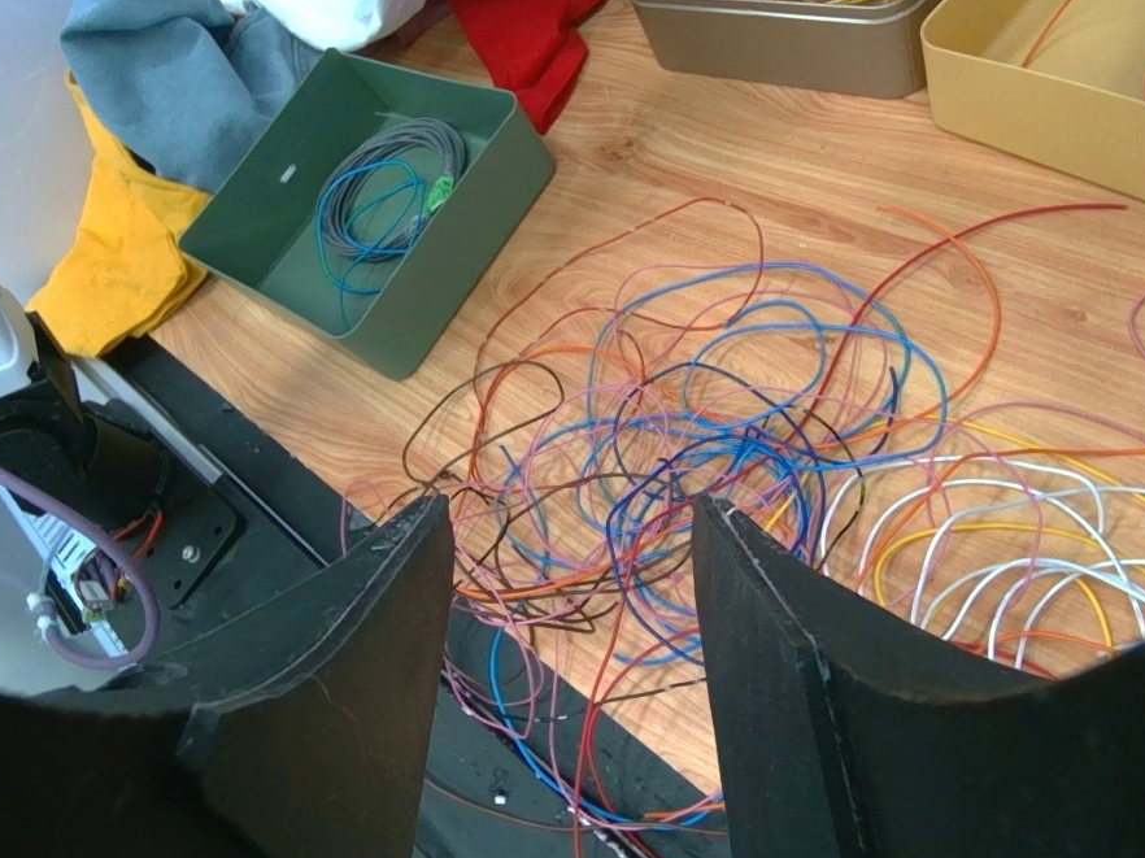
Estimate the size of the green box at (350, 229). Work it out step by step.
True span ≈ 19.7 cm
Opposite edges: (292, 313), (455, 82)
Span in the image = sqrt((455 - 292)^2 + (313 - 82)^2) = 283 px
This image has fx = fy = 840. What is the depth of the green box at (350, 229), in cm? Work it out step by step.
Depth = focal length * true span / span in the image = 840 * 19.7 / 283 = 58.5 cm
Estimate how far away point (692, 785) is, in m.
0.349
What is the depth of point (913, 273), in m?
0.406
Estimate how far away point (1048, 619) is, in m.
0.319
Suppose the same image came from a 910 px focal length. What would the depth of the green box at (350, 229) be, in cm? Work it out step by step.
Depth = focal length * true span / span in the image = 910 * 19.7 / 283 = 63.3 cm
